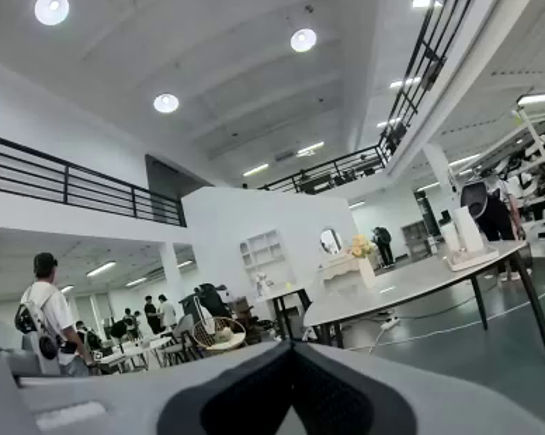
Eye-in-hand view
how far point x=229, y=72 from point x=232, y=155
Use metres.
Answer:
roughly 3.73 m
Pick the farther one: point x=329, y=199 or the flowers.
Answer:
point x=329, y=199
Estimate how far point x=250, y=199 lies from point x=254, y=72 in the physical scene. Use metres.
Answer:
roughly 3.92 m
